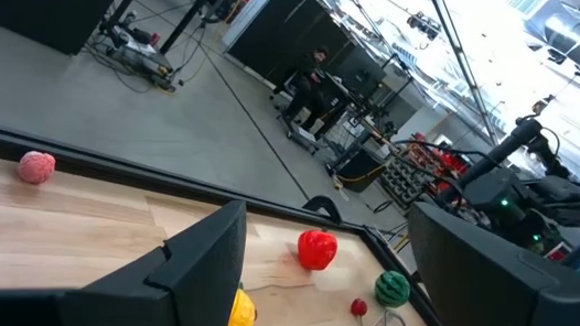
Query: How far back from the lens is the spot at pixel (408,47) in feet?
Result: 14.7
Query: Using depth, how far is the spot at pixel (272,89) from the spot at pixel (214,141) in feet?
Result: 7.6
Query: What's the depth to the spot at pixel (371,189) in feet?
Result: 14.7
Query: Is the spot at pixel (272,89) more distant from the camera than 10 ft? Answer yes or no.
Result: yes
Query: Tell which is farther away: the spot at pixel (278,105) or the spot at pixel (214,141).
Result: spot at pixel (278,105)
